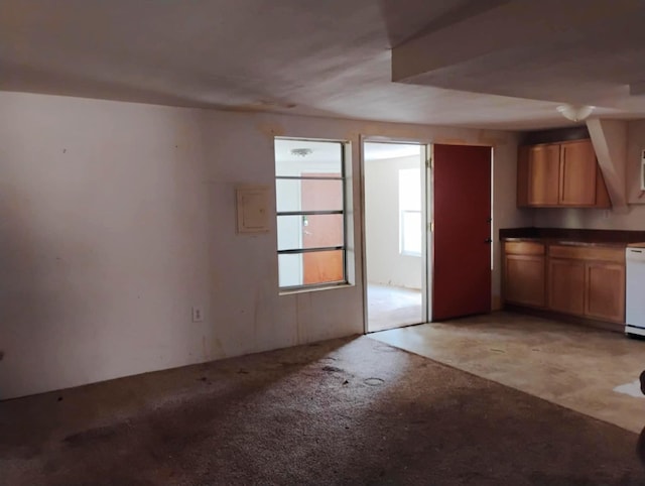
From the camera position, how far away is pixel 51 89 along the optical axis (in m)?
3.40

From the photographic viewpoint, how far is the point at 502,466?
2584mm

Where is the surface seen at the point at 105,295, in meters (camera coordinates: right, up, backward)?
(-1.64, -0.40, -3.87)

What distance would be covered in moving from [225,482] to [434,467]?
3.41 feet

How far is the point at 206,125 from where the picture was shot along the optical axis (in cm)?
424

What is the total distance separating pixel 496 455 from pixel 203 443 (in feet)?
5.21

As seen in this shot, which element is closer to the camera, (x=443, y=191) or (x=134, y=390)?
(x=134, y=390)

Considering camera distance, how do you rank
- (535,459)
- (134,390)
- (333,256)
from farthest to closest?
(333,256)
(134,390)
(535,459)

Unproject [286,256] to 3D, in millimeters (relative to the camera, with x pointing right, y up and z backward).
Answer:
(-336, -128, -4816)

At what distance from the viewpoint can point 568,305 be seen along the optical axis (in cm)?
549

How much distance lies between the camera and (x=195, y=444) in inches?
113

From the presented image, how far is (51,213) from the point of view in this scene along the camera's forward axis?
3.64 metres

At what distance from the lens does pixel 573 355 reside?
4.35m

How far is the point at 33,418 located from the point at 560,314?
502cm

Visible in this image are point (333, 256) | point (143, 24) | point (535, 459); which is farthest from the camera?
point (333, 256)

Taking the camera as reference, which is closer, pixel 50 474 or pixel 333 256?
pixel 50 474

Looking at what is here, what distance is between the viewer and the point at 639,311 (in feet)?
15.7

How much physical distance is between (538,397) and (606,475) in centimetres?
97

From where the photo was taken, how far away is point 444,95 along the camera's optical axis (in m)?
3.78

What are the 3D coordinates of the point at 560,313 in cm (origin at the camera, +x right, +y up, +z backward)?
(260, -76, -559)

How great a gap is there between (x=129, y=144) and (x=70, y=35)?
1.61m

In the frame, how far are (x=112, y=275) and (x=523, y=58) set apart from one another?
3144 mm

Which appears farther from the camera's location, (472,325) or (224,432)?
(472,325)
